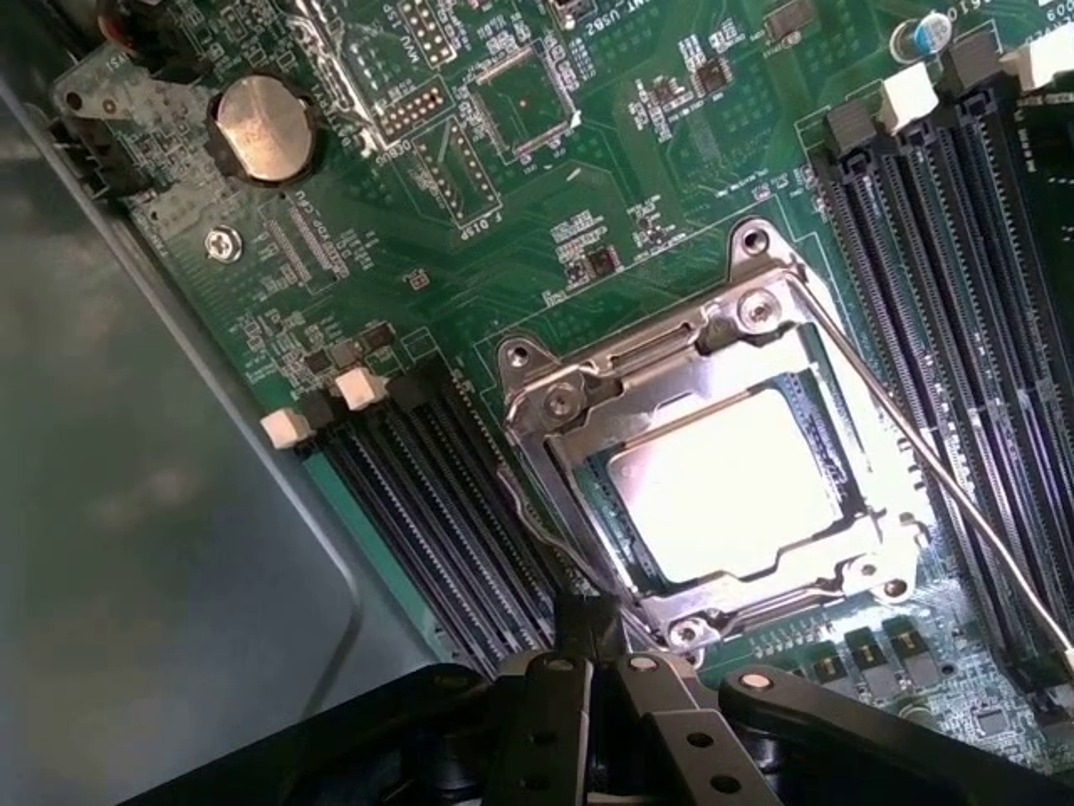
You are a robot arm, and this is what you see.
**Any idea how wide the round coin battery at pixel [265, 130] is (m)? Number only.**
0.019

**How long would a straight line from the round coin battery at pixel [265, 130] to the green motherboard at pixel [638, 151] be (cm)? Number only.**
7.6

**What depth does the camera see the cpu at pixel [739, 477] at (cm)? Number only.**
14.9

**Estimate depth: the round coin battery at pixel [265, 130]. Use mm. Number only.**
133

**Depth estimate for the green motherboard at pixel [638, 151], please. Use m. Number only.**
0.133

